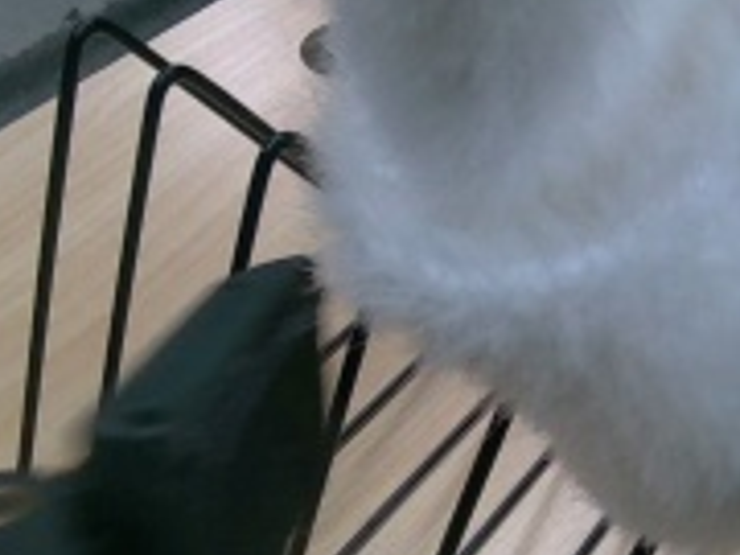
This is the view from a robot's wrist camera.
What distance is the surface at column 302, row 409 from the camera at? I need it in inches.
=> Roughly 3.6 inches.
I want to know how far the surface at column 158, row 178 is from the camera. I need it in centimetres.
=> About 42.4 centimetres.
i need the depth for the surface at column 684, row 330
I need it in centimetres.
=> 9.9 centimetres, roughly.
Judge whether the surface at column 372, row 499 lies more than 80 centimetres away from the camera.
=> No
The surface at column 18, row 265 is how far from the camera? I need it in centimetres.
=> 39.9 centimetres.
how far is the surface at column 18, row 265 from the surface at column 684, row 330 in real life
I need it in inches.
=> My estimate is 13.7 inches.
